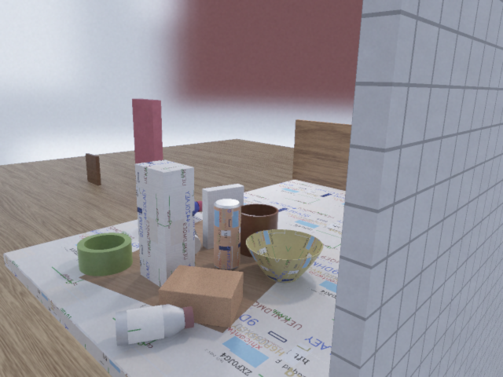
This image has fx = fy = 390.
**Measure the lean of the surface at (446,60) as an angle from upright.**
approximately 0 deg

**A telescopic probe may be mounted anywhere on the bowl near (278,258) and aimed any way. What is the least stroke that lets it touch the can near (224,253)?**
approximately 0.017 meters

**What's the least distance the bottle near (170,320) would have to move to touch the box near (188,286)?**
approximately 0.004 meters

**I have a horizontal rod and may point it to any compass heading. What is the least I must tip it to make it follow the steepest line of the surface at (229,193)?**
approximately 90 deg

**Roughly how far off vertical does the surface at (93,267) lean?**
approximately 0 deg

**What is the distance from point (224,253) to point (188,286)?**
approximately 0.159 meters

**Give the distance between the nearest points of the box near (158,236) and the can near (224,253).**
approximately 0.057 meters

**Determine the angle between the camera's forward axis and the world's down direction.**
approximately 75 deg

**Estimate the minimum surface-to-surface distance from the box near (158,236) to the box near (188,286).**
approximately 0.012 meters

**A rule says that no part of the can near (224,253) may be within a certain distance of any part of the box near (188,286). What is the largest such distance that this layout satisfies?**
approximately 0.089 meters

